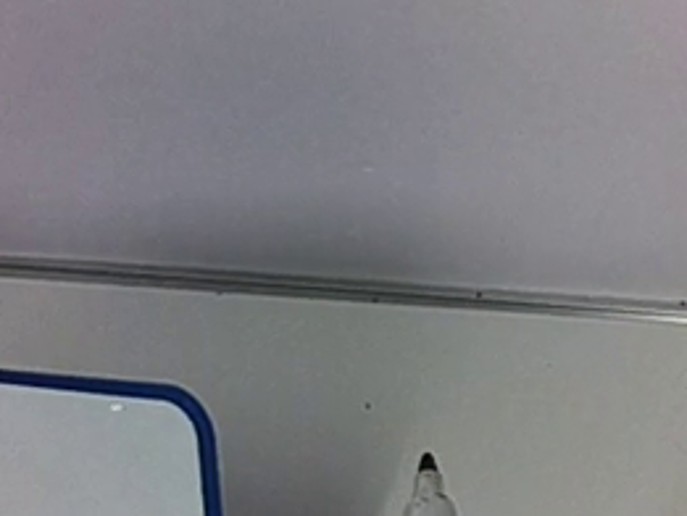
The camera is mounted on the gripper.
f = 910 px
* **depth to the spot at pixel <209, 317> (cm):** 71.1
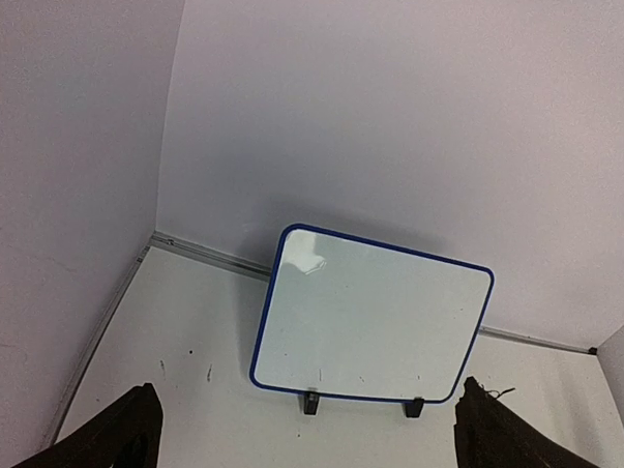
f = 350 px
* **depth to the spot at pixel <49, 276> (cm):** 27.7
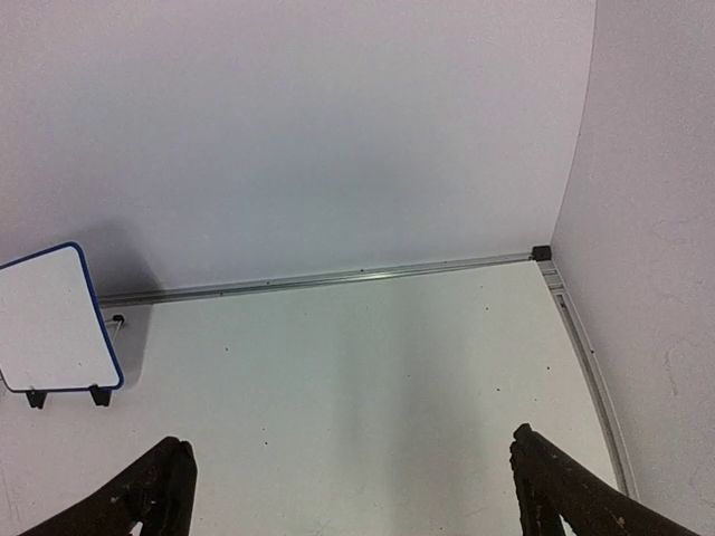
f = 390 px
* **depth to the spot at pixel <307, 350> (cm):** 49.9
